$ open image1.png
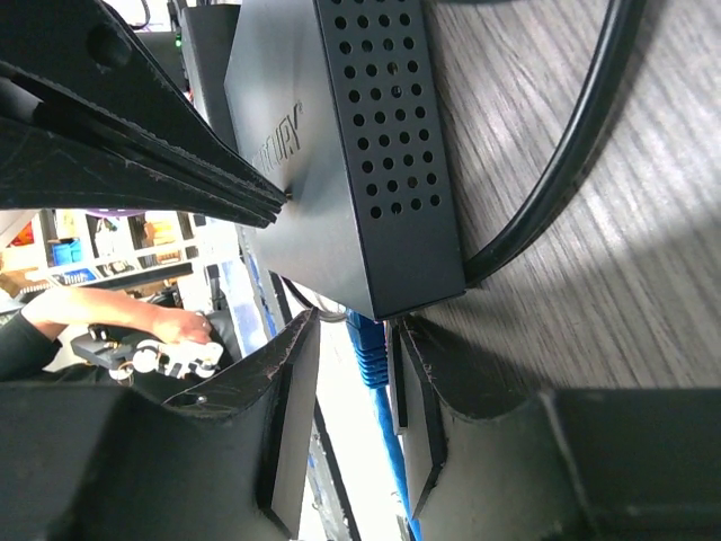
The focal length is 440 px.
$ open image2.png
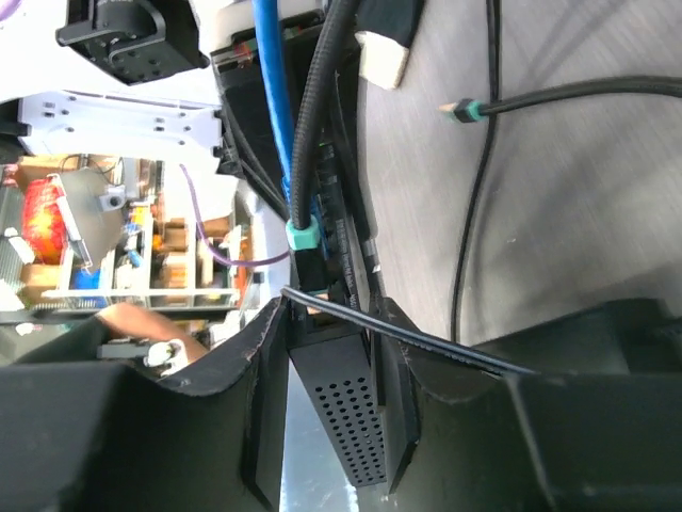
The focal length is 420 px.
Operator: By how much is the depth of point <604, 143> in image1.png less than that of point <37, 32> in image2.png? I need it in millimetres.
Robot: 222mm.
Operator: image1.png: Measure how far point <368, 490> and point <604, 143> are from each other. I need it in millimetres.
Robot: 237mm.
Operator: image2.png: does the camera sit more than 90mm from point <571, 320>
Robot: Yes.
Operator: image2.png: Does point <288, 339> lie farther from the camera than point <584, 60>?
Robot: No.
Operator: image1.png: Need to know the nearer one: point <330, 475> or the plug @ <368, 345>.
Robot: The plug @ <368, 345>.
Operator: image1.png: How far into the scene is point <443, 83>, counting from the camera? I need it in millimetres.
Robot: 103mm.
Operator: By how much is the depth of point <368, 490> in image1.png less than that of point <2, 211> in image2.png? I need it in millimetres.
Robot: 2990mm.
